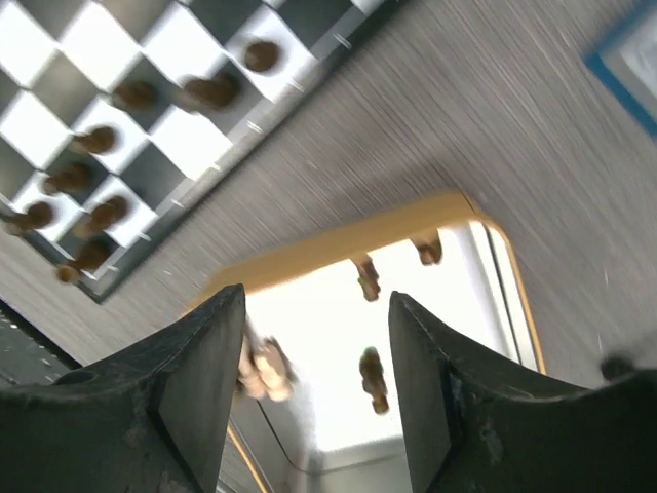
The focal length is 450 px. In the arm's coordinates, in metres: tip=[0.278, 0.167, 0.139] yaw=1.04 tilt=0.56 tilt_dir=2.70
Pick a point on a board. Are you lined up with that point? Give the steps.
Board: at (7, 69)
Going straight down, the gripper lands at: (328, 208)
Gap right in the image: about -0.173 m
Gap up in the image: about 0.078 m
Image right, in the arm's axes = (cos(yaw), sin(yaw)) = (cos(1.04), sin(1.04)) = (0.506, 0.862)
Image up, in the arm's axes = (-sin(yaw), cos(yaw)) = (-0.862, 0.506)
Move = gap right * image right + gap up * image up = -0.173 * (0.506, 0.862) + 0.078 * (-0.862, 0.506) = (-0.155, -0.110) m
Target = tip + move = (0.278, 0.167) + (-0.155, -0.110) = (0.123, 0.057) m
Distance to move = sqrt((-0.155)^2 + (-0.110)^2) = 0.190 m
Lined up (within 0.02 m)? 0.190 >= 0.02, so no
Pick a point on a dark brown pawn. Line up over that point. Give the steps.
Dark brown pawn: at (28, 221)
Going straight down, the gripper lands at: (328, 208)
Gap right in the image: about -0.167 m
Gap up in the image: about -0.003 m
Image right, in the arm's axes = (cos(yaw), sin(yaw)) = (cos(1.04), sin(1.04)) = (0.506, 0.862)
Image up, in the arm's axes = (-sin(yaw), cos(yaw)) = (-0.862, 0.506)
Move = gap right * image right + gap up * image up = -0.167 * (0.506, 0.862) + (-0.003) * (-0.862, 0.506) = (-0.082, -0.145) m
Target = tip + move = (0.278, 0.167) + (-0.082, -0.145) = (0.196, 0.022) m
Distance to move = sqrt((-0.082)^2 + (-0.145)^2) = 0.167 m
Lined up to begin with (within 0.02 m)? 0.167 >= 0.02, so no
